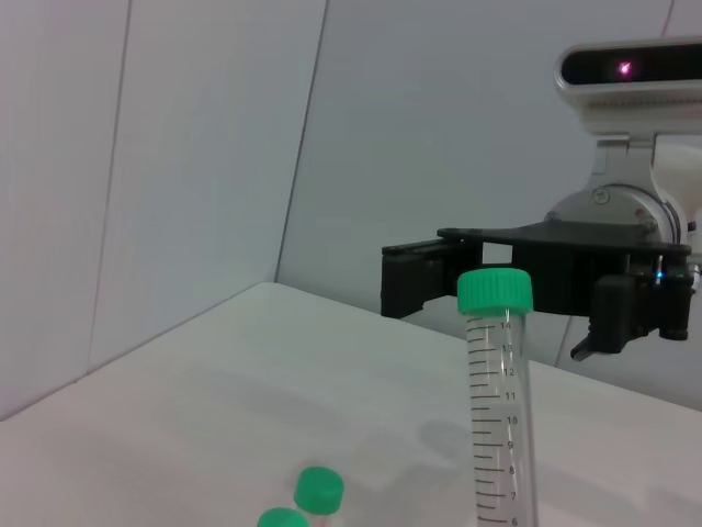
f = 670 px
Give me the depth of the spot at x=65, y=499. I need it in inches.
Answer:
~16.4 inches
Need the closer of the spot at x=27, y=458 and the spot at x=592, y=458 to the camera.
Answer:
the spot at x=27, y=458
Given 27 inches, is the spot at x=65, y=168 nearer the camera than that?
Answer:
yes
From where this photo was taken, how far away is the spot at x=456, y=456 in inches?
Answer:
~22.7 inches
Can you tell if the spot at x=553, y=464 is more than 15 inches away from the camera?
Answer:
yes
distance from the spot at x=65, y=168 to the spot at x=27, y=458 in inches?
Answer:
~7.8 inches
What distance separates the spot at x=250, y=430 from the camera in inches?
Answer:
~21.4 inches
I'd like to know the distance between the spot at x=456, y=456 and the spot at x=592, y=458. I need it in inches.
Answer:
~5.7 inches
